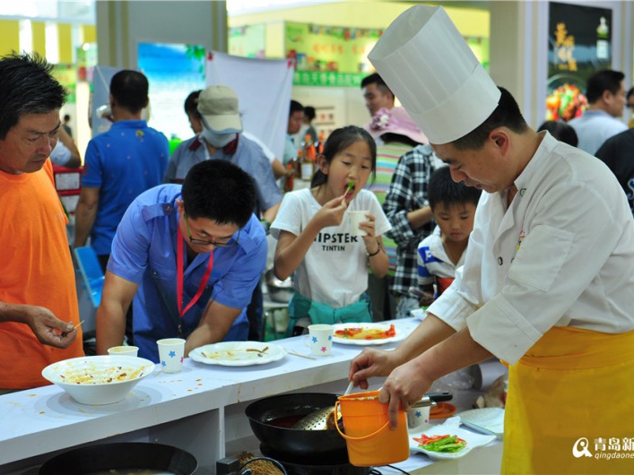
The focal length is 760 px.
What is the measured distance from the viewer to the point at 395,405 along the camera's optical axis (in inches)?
64.8

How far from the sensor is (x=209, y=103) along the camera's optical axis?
390 cm

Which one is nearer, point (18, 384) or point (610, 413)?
point (610, 413)

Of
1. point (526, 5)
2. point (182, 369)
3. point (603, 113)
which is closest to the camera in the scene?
point (182, 369)

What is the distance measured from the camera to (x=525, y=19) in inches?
262

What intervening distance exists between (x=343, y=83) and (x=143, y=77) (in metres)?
6.20

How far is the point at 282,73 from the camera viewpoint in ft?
18.8

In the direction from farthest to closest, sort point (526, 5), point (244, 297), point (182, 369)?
point (526, 5) → point (244, 297) → point (182, 369)

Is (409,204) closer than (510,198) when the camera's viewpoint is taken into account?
No

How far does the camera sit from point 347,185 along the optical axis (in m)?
3.07

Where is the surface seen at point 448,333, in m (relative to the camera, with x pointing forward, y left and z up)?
(2.01, -0.35, -0.26)

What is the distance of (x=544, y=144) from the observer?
1.74 meters

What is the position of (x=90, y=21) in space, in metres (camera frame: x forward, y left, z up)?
(10.26, 3.07, 2.92)

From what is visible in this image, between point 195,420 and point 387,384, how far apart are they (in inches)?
25.3

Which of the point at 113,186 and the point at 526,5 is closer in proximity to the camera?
the point at 113,186

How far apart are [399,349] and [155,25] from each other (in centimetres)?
423

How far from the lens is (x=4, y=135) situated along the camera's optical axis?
2084mm

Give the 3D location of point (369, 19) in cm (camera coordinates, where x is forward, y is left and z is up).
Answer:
(1007, -69, 290)

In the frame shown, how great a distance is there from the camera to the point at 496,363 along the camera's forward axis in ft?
9.49

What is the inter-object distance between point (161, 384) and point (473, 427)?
103cm

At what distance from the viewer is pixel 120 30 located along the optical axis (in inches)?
214

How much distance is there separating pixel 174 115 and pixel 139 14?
2.53 ft

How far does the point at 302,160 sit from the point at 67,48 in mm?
7379
